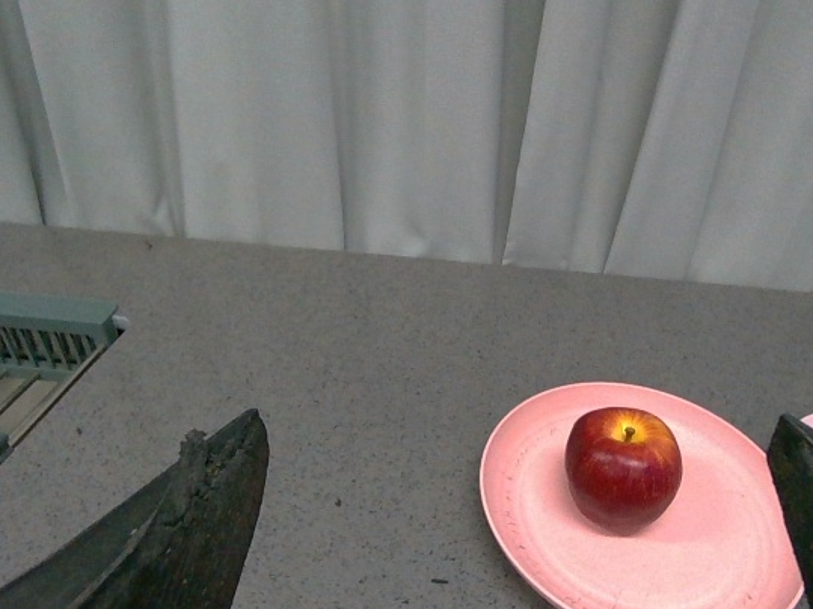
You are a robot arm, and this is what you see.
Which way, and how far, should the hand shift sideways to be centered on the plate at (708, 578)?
From here, 15.6 cm right.

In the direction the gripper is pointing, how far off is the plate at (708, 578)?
17.8 cm from the fingertips.

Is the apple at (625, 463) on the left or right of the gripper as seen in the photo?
The apple at (625, 463)? right.

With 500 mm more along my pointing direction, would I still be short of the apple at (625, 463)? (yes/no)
no

